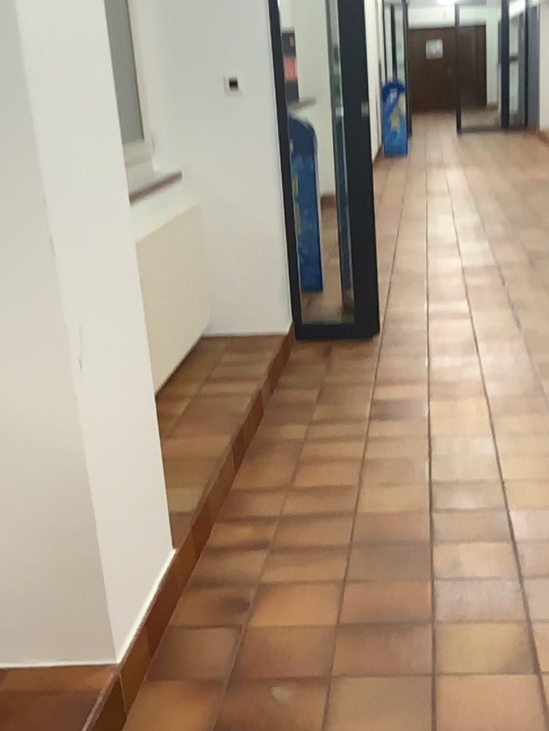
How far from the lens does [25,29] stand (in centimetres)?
223

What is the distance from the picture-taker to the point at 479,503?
11.2 ft

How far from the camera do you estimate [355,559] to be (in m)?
3.12

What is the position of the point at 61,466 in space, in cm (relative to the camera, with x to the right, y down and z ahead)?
(-45, 22, 236)

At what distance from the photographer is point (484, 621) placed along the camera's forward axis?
106 inches

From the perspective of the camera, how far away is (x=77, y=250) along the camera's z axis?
233 centimetres

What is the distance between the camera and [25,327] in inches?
90.2

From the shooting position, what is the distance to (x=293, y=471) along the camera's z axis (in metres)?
3.81

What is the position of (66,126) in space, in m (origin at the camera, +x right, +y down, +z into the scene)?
(-0.42, -0.49, 2.33)

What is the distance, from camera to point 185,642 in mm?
2742

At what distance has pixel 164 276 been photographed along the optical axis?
4542 millimetres
